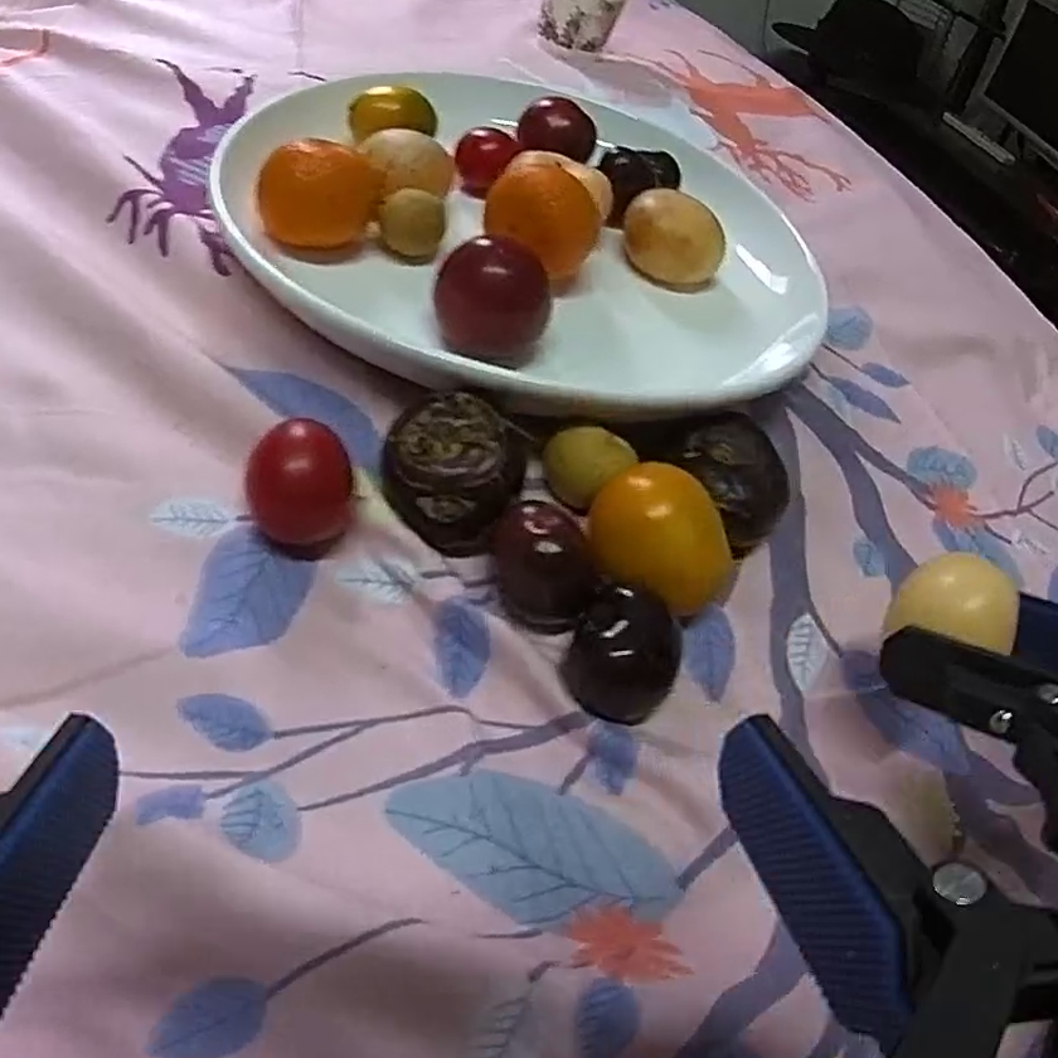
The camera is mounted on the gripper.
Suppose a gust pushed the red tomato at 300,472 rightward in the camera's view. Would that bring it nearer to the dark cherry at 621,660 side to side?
yes
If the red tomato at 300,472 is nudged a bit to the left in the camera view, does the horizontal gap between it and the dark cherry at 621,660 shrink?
no
